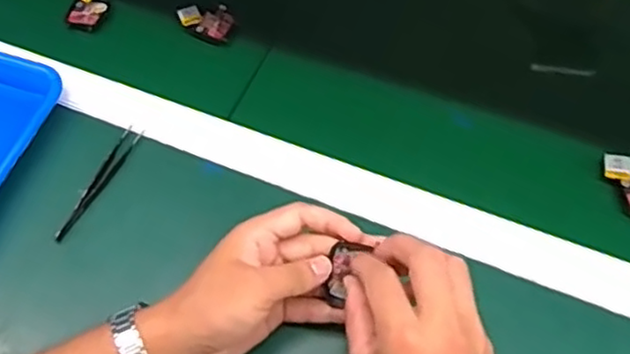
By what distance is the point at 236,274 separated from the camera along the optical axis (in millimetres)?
430

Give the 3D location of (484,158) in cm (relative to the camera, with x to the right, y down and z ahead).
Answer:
(13.8, -1.8, 58.6)

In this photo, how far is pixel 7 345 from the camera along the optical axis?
473 millimetres

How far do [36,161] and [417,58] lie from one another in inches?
34.57

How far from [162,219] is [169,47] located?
7.10 inches

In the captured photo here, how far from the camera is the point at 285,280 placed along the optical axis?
43.0cm

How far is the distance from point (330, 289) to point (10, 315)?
0.770ft

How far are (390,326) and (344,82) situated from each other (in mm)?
286

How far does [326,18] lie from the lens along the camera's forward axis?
1.34 meters

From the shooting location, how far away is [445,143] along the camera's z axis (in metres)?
0.60

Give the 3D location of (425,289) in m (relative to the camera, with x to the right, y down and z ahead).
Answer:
(0.058, 0.060, 0.390)

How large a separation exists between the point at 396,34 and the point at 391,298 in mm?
963

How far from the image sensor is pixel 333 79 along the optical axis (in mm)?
609

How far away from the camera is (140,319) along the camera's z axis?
0.42 metres

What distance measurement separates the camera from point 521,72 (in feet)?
3.85

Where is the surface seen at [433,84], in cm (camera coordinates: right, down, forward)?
(21.5, -17.5, 127.2)

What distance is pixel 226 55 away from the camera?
24.29 inches

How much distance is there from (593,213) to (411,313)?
23.3 cm
